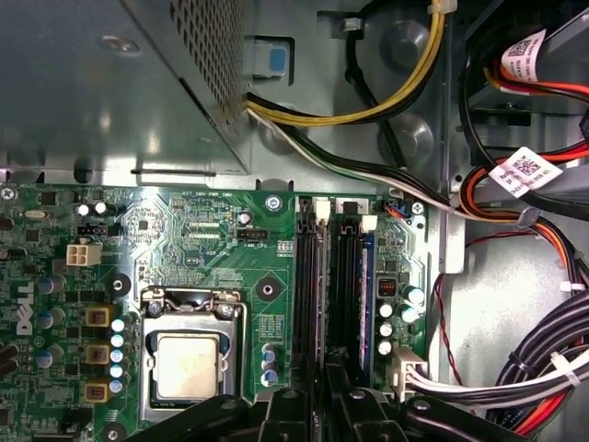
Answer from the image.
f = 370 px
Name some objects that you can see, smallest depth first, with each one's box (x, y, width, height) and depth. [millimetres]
white cable connector: [550, 352, 31, 35]; 131 mm
yellow cable: [248, 0, 197, 127]; 131 mm
black cable bundle: [487, 291, 102, 137]; 135 mm
white cable connector: [560, 281, 25, 12]; 147 mm
white cable connector: [387, 347, 41, 55]; 164 mm
white cable connector: [66, 243, 36, 24]; 170 mm
green computer motherboard: [0, 184, 428, 258]; 181 mm

